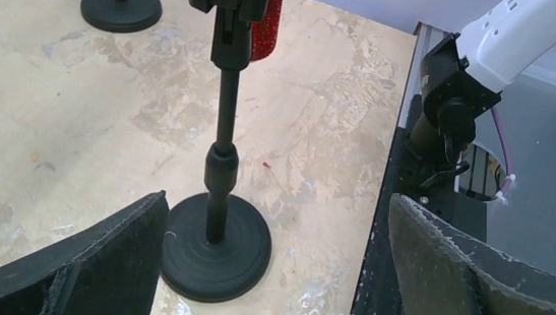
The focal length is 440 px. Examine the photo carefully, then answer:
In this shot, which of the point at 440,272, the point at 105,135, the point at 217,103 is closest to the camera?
the point at 440,272

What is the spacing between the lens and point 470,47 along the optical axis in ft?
1.357

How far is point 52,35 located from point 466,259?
24.50 inches

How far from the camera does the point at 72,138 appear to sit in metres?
0.483

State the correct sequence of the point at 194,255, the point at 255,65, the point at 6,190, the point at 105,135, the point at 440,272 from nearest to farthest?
the point at 440,272
the point at 194,255
the point at 6,190
the point at 105,135
the point at 255,65

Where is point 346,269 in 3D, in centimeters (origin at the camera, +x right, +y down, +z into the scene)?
(6.8, 11.1, 43.7)

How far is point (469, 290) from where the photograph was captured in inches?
3.15

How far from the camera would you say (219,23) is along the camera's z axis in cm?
21.1

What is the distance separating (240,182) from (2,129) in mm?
259

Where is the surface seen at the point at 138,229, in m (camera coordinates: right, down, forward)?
(-0.038, 0.019, 0.123)

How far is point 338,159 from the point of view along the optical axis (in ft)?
1.720

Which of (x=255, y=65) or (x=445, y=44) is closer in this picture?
(x=445, y=44)

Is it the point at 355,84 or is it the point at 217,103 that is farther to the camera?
the point at 355,84

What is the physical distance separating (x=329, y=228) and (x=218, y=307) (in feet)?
0.458

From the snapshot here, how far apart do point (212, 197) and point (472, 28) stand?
0.304 m

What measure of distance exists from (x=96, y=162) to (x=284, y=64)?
284 mm

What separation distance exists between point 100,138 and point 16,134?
84 millimetres

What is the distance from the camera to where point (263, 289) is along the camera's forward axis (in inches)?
16.26

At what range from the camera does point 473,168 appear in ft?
1.760

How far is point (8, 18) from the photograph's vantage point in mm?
587

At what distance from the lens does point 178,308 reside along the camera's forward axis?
39.1 centimetres

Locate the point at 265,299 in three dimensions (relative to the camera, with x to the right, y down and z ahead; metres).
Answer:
(-0.010, 0.129, 0.407)

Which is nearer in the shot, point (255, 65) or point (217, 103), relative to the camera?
point (217, 103)
